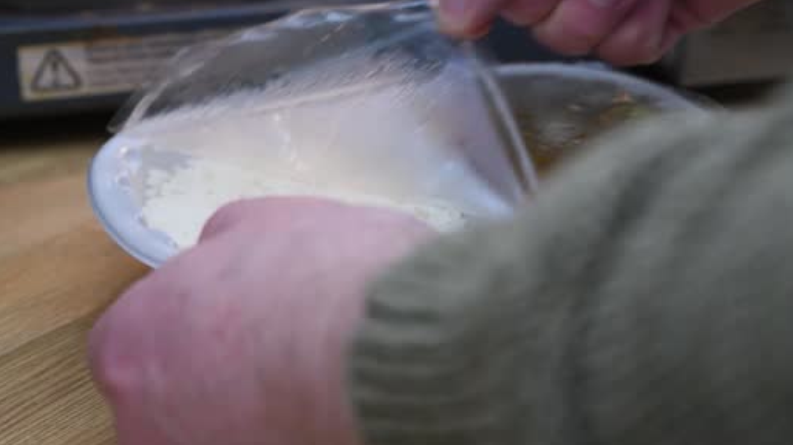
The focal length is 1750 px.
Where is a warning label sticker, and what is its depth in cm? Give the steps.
Pixel: (96, 64)
Edge pixels: (19, 79), (221, 33)
Apparent size = √((221 - 19)² + (79 - 33)²) = 207 px
True size ≈ 7.9 cm
Depth = focal length · true size / apparent size = 1750 · 7.9 / 207 = 66.8 cm
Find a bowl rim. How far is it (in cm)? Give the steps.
Pixel: (159, 247)
Edge pixels: (95, 210), (707, 104)
Apparent size = √((707 - 95)² + (210 - 104)²) = 621 px
True size ≈ 19.2 cm
Depth = focal length · true size / apparent size = 1750 · 19.2 / 621 = 54.1 cm
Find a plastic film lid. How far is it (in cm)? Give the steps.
Pixel: (343, 104)
Edge pixels: (139, 91), (517, 129)
Apparent size = √((517 - 139)² + (129 - 91)²) = 380 px
True size ≈ 12.7 cm
Depth = focal length · true size / apparent size = 1750 · 12.7 / 380 = 58.5 cm
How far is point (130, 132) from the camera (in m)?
0.576
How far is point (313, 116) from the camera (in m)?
0.588
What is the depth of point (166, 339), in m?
0.448
